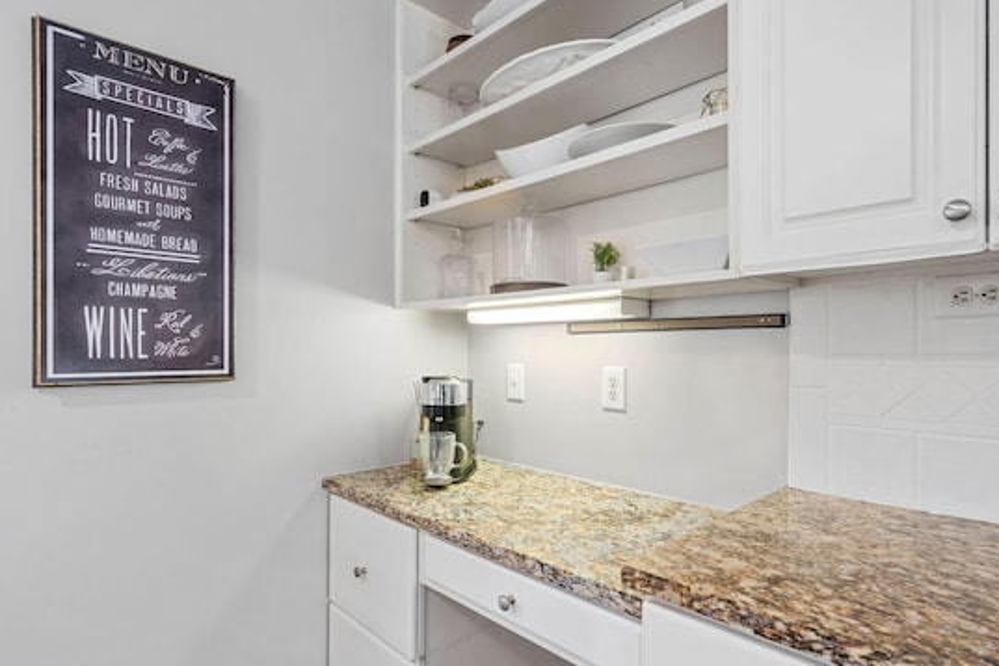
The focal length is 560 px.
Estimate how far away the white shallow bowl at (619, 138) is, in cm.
134.0
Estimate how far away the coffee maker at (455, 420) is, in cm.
164.5
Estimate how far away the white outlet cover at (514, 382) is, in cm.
187.1
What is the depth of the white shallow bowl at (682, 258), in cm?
120.3
